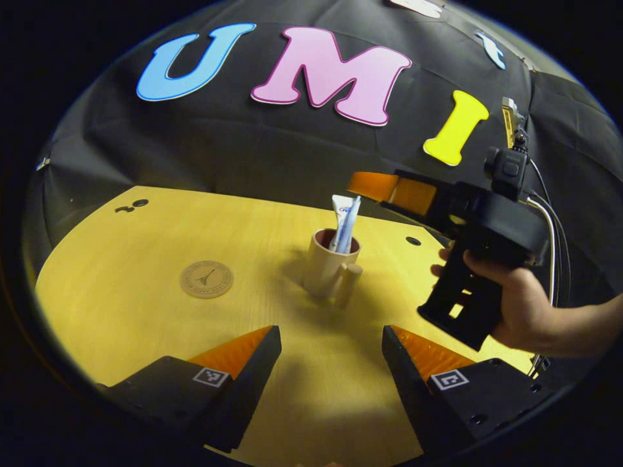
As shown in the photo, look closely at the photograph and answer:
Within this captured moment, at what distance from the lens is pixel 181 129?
1.401 feet

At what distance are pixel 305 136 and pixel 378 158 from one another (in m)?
0.220

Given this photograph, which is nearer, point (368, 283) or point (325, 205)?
point (368, 283)

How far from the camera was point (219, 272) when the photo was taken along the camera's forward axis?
329 mm

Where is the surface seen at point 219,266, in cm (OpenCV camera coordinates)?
(-16.6, 6.5, 34.2)

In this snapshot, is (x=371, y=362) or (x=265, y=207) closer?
(x=371, y=362)

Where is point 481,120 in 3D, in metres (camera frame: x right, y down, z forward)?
(0.556, -0.447, 0.417)

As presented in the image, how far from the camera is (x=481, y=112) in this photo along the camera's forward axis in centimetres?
39.4

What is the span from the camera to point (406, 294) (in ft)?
1.186

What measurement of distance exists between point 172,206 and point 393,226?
2.346 ft

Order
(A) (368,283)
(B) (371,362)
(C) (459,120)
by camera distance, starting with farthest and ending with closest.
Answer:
(C) (459,120) → (A) (368,283) → (B) (371,362)

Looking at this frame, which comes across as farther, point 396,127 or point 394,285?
point 396,127

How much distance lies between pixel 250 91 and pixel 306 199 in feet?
1.323

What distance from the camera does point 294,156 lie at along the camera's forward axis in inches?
21.15

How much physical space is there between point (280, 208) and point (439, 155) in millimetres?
540

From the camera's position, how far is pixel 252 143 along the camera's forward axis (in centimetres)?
50.0

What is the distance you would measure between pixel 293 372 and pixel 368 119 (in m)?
0.622

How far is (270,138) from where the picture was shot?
19.43 inches

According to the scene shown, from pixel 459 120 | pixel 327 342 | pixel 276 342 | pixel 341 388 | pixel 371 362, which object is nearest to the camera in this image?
pixel 276 342

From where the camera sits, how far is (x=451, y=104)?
402 mm

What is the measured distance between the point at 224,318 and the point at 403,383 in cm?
24.8

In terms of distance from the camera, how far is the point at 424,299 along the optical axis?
34.3cm

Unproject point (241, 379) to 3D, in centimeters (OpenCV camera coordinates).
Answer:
(-3.7, 7.8, 7.2)
